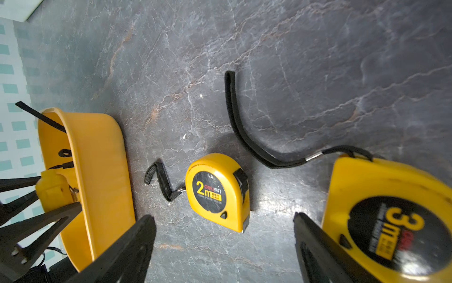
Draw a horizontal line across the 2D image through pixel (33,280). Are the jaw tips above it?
yes

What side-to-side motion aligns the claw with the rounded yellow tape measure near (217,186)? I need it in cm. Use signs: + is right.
-0.5

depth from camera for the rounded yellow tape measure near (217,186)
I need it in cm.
12.9

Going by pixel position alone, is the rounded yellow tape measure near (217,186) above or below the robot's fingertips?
above

